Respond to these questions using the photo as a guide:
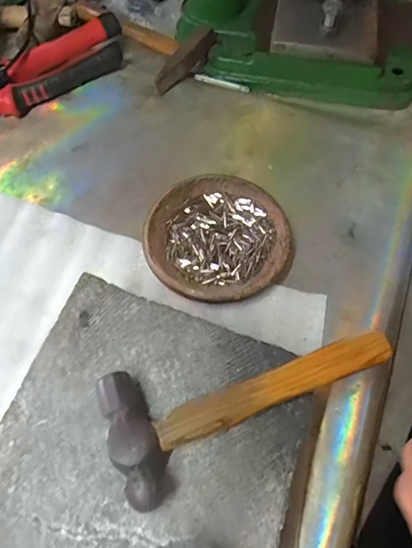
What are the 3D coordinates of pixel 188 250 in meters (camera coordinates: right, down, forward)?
(-0.013, -0.018, 0.329)

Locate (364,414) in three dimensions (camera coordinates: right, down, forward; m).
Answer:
(0.106, 0.094, 0.285)

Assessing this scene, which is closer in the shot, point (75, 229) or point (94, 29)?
point (75, 229)

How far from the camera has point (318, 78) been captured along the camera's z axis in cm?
43.6

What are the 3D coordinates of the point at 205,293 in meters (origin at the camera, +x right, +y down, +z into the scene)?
(-0.001, 0.014, 0.303)

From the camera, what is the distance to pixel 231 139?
0.397m

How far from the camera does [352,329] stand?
12.01 inches

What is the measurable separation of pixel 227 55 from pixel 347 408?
14.46 inches

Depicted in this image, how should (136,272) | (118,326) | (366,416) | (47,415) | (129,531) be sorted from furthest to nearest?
(136,272)
(366,416)
(118,326)
(47,415)
(129,531)

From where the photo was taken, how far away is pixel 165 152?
0.395 meters

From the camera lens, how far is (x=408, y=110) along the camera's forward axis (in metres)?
0.441

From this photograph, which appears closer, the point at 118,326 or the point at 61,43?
the point at 118,326

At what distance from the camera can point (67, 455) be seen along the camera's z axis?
215mm

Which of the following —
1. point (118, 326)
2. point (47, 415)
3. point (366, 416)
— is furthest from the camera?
point (366, 416)

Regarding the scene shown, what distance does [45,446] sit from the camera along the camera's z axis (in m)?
0.217

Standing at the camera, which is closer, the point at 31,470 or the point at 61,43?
the point at 31,470

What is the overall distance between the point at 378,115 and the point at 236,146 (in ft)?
0.517

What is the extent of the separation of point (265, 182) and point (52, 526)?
0.958ft

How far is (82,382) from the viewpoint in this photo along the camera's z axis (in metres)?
0.232

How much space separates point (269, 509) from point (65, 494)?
9.9 cm

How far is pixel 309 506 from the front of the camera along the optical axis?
254mm

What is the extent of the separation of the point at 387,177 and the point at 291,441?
0.260 meters

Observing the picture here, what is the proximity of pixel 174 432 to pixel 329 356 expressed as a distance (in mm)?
91
